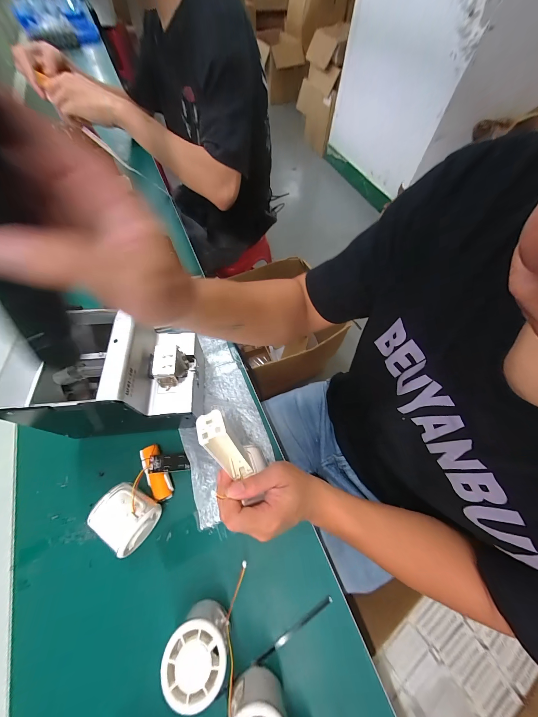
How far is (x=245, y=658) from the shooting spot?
257 mm

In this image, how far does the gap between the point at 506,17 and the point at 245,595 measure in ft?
6.470

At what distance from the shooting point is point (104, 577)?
0.288 metres

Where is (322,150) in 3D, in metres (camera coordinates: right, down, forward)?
(0.432, -1.679, 1.943)

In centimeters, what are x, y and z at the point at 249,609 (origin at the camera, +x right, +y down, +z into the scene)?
(-2.3, 29.2, 28.1)

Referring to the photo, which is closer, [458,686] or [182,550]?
[182,550]

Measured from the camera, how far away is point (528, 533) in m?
0.194

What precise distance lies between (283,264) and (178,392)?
78.9 cm

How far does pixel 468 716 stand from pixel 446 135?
7.211ft

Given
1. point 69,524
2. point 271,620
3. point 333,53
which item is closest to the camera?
point 271,620

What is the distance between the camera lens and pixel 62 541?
0.300 meters

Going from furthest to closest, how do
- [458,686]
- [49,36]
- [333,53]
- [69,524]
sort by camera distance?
[333,53] → [49,36] → [458,686] → [69,524]

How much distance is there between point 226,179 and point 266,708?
77.4 cm

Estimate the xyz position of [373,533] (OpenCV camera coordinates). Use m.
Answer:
(0.124, 0.209, 0.287)

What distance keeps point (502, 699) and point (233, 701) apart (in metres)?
0.802

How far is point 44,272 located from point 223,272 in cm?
91.6

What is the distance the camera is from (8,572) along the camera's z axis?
287mm

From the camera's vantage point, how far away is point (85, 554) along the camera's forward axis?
297 mm

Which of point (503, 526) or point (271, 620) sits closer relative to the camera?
point (503, 526)

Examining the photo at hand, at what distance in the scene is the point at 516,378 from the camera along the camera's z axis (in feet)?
0.570

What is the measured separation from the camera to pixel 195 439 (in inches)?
13.96

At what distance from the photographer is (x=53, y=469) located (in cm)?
33.2

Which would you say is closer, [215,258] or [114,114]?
[114,114]
